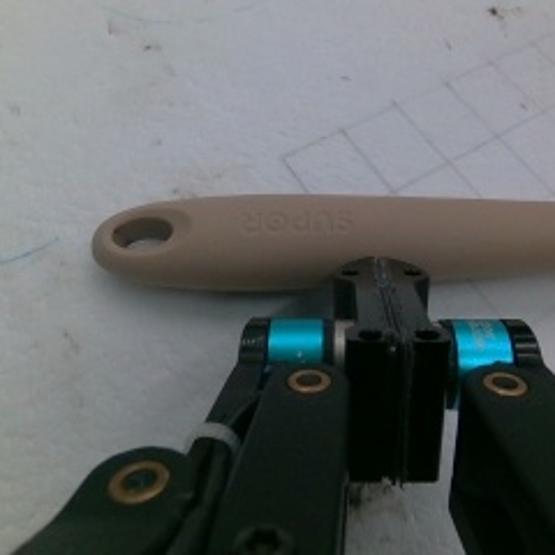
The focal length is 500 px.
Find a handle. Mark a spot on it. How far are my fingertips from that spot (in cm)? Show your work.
Where the fingertips would meet: at (371, 310), depth ≈ 11.4 cm
Handle: at (255, 241), depth ≈ 9.2 cm
Ahead = object depth − fingertip depth = 9.2 − 11.4 = -2.2 cm
Right of the fingertips ≈ -2.3 cm
Down from the fingertips ≈ -1.4 cm
Straight-line distance = √(ahead² + right² + down²) = √((-2.2)² + (-2.3)² + (-1.4)²) = 3.5 cm
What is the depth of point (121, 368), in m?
0.103
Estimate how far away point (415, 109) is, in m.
0.146
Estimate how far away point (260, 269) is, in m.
0.093
